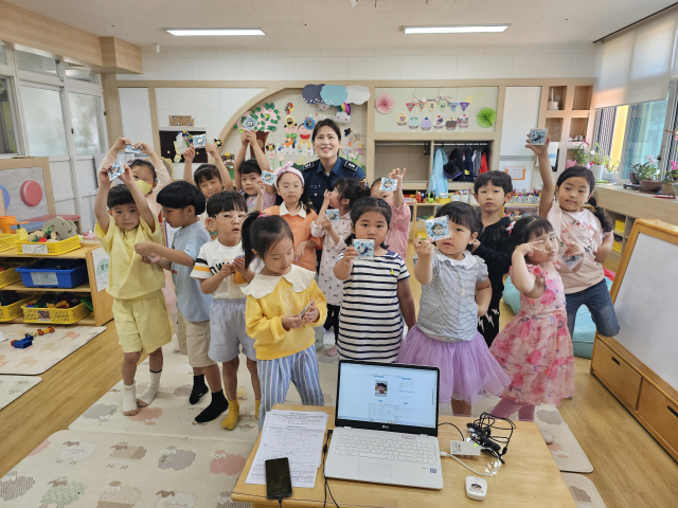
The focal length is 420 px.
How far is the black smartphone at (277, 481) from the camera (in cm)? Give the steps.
Edges: (275, 458), (279, 499)
Actual size parallel to the image plane ≈ 11.8 cm
Size in pixels = √((279 - 275)² + (499 - 458)²) = 41 px
Distance from the camera = focal length · actual size / size in pixels = 420 · 11.8 / 41 = 120.9 cm
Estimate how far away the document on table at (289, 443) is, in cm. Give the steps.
Edges: (304, 411), (293, 486)
Actual size parallel to the image plane ≈ 24.4 cm
Size in pixels = √((304 - 293)² + (486 - 411)²) = 76 px
Distance from the camera = focal length · actual size / size in pixels = 420 · 24.4 / 76 = 134.8 cm
